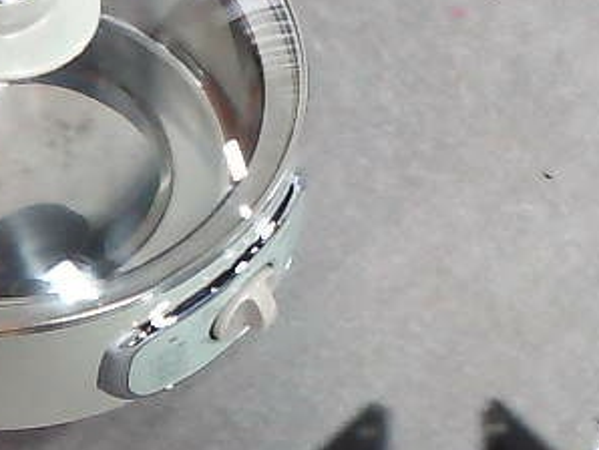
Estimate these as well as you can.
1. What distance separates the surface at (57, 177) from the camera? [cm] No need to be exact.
49 centimetres
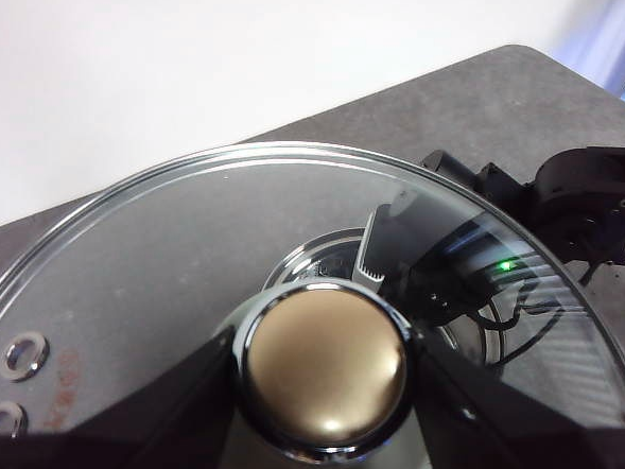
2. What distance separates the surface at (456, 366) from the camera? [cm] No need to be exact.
10 centimetres
